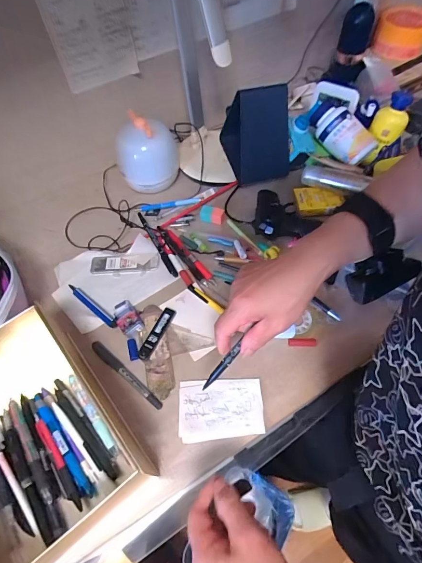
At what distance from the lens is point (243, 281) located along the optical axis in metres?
0.336

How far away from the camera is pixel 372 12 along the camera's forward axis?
721mm

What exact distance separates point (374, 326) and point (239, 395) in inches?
8.68

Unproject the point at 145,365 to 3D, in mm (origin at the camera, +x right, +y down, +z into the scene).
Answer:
(-92, 119, 464)

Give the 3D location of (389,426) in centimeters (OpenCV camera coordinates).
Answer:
(15.0, 12.2, 27.6)

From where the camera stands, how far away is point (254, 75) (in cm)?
72.1

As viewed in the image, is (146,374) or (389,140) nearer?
(146,374)

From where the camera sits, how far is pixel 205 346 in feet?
1.530

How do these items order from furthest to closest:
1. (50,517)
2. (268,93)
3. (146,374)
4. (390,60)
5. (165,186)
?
(390,60), (165,186), (268,93), (146,374), (50,517)

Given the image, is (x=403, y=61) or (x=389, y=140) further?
(x=403, y=61)

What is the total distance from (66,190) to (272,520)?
0.898 m

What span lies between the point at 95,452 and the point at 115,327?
6.67 inches

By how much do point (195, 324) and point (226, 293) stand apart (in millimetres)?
75

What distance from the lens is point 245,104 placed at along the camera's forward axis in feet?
1.901

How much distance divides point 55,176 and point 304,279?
0.528 meters

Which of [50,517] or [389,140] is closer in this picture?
[50,517]

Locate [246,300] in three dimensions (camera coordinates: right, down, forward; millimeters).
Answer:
(34, 18, 318)

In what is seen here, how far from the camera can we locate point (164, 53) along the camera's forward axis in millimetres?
592

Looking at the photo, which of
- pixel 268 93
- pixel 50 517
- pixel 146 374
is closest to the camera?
pixel 50 517

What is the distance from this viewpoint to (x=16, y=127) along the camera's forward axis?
55.1 cm

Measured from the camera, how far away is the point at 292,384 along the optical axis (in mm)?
450

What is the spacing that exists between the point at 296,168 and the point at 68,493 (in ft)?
2.114

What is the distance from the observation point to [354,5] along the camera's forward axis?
68.8 centimetres
